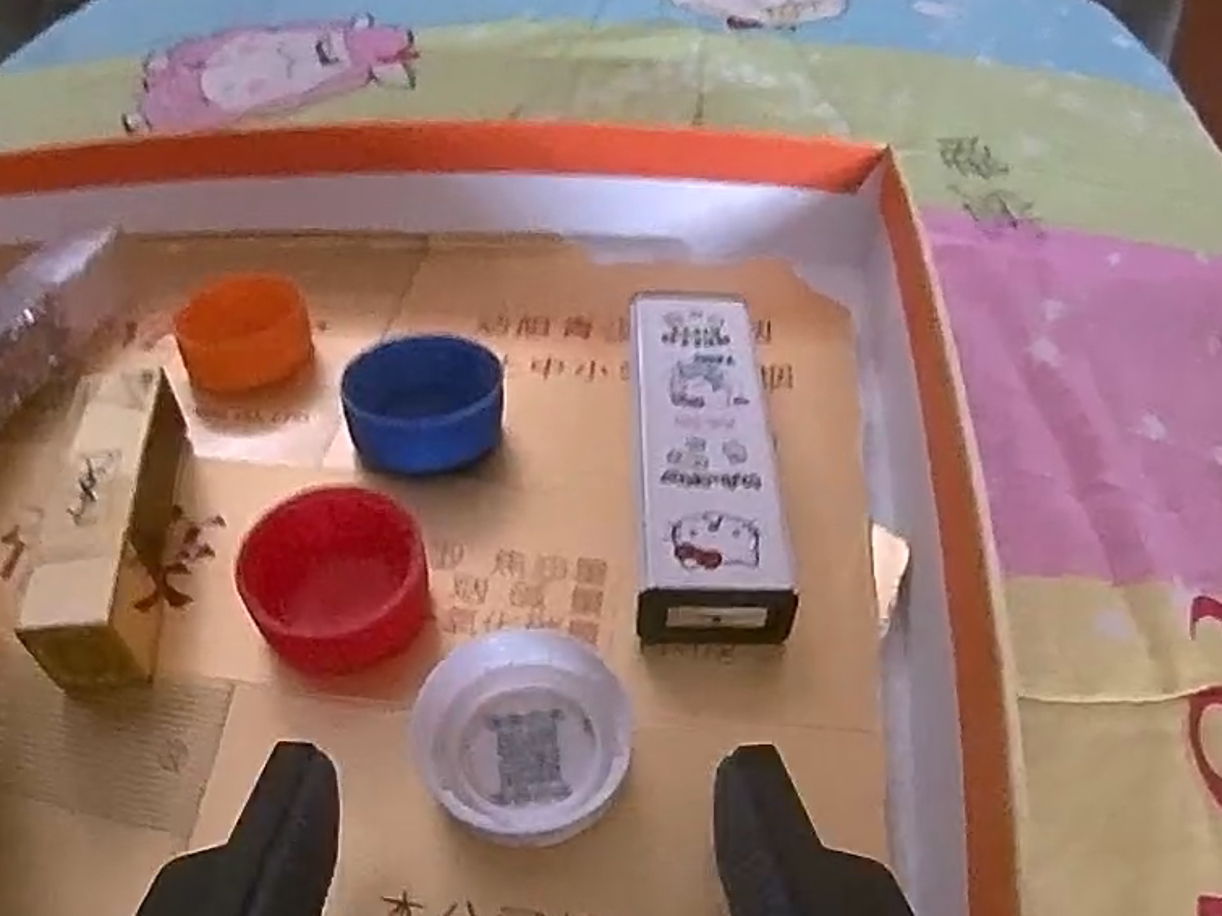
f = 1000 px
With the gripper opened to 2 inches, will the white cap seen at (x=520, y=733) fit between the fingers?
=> yes
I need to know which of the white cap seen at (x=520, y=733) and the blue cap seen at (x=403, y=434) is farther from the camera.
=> the blue cap
